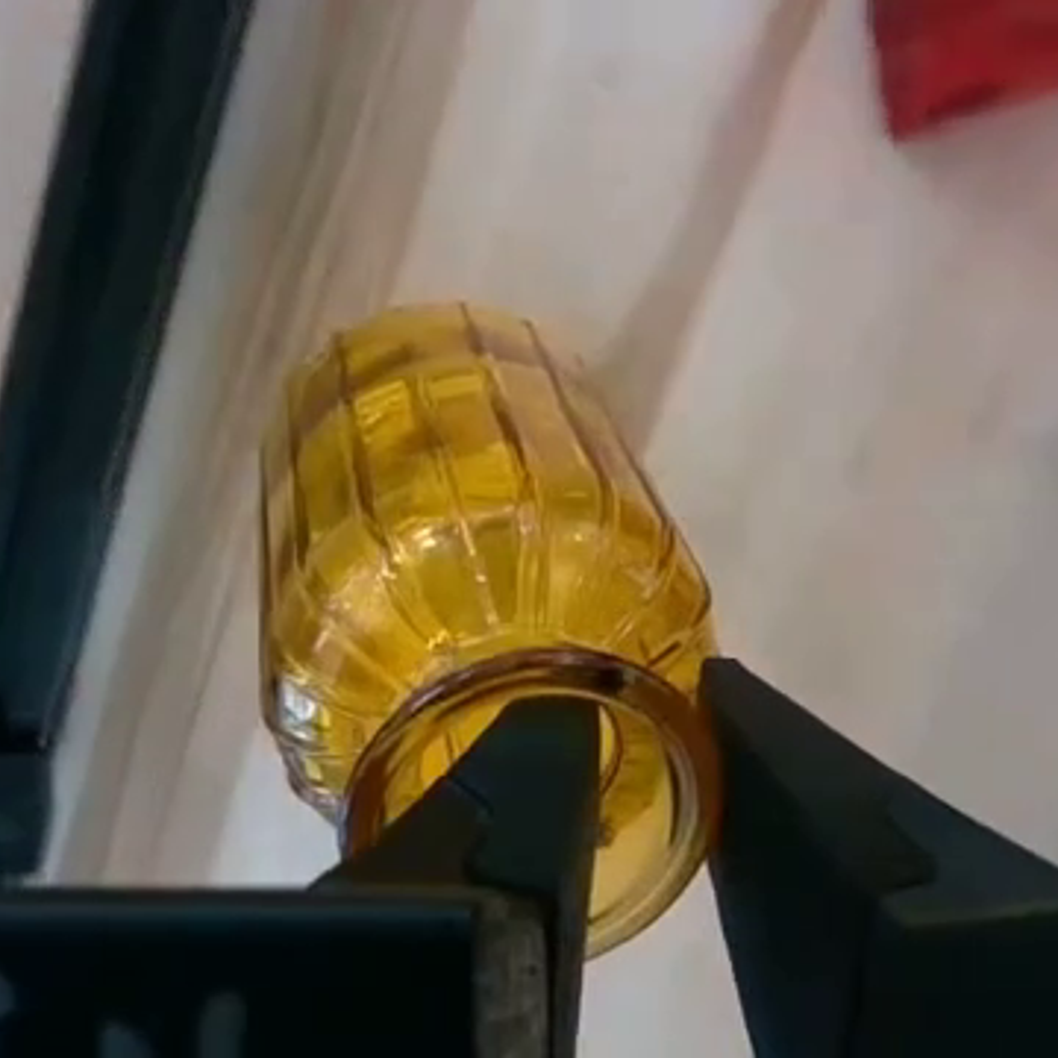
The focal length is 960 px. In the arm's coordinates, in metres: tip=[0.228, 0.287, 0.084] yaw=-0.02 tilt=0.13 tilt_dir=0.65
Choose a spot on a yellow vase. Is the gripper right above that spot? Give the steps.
Yellow vase: at (462, 601)
Spot straight below the gripper: (658, 703)
Offset right in the picture ~ -0.022 m
Offset up in the picture ~ 0.016 m
Picture right, in the arm's axes = (cos(yaw), sin(yaw)) = (cos(-0.02), sin(-0.02)) = (1.000, -0.020)
Picture up, in the arm's axes = (-sin(yaw), cos(yaw)) = (0.020, 1.000)
Move = offset right * picture right + offset up * picture up = -0.022 * (1.000, -0.020) + 0.016 * (0.020, 1.000) = (-0.022, 0.016) m
Goal = tip + move = (0.228, 0.287) + (-0.022, 0.016) = (0.206, 0.303) m
Length of the move = sqrt((-0.022)**2 + 0.016**2) = 0.027 m
Lined up (within 0.02 m)? 0.027 >= 0.02, so no
